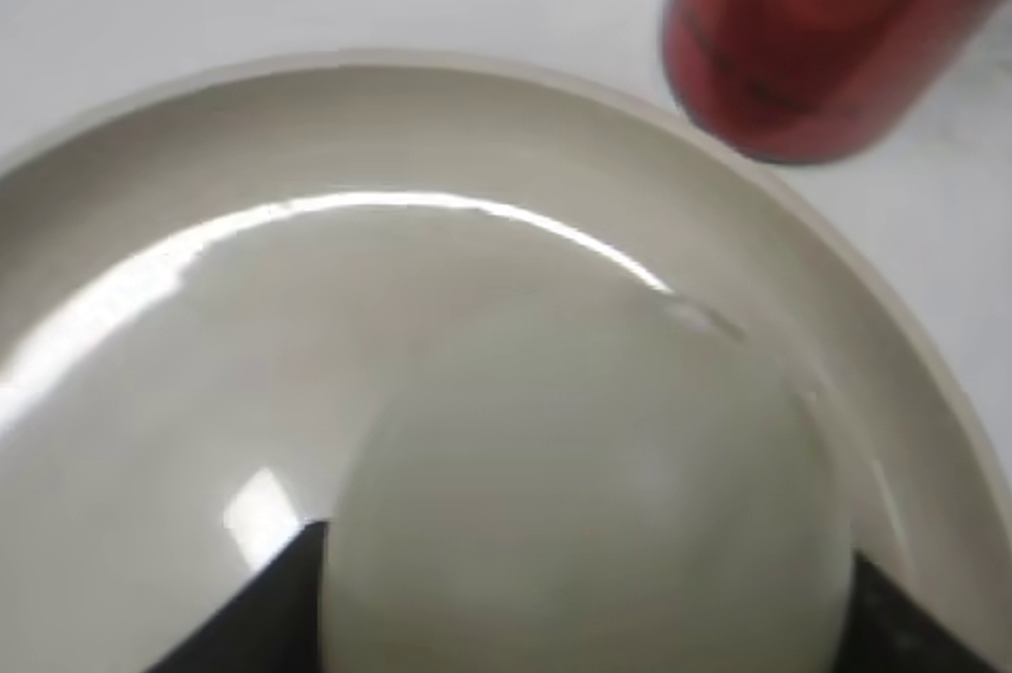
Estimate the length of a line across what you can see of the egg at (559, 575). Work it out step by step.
True size ~ 5.1 cm
Endpoints: (322, 575), (851, 575)
Size in pixels = 851 - 322 = 529 px
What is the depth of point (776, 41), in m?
0.16
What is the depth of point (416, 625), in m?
0.09
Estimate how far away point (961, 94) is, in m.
0.20
